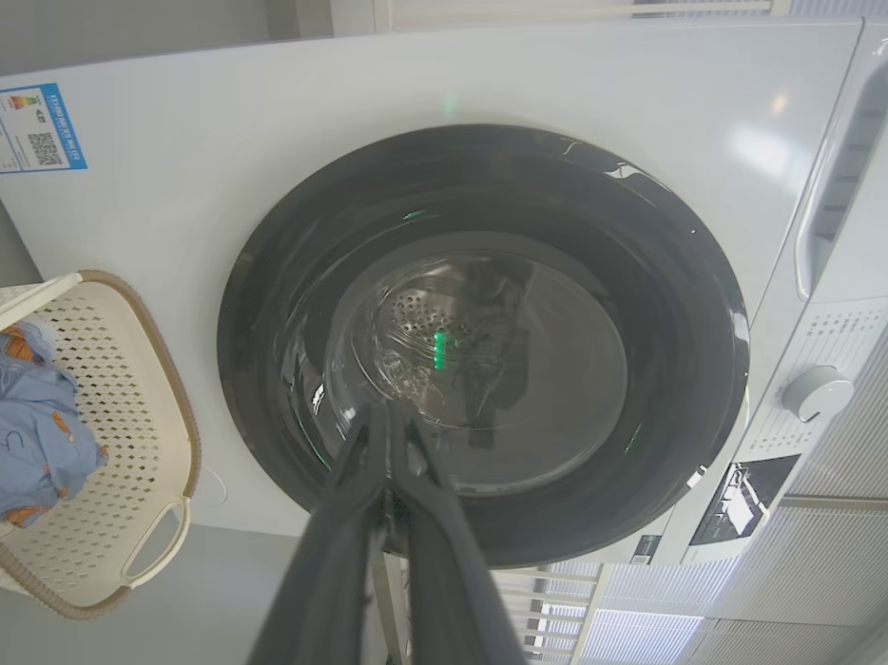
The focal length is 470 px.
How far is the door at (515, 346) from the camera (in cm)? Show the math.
Real size ≈ 44.9 cm
Edge pixels: (236, 261), (736, 415)
Size in pixels = √((736 - 236)² + (415 - 261)²) = 523 px
Depth = focal length · real size / size in pixels = 470 · 44.9 / 523 = 40.3 cm
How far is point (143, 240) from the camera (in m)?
0.424
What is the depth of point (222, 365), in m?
0.448
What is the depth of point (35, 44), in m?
0.476
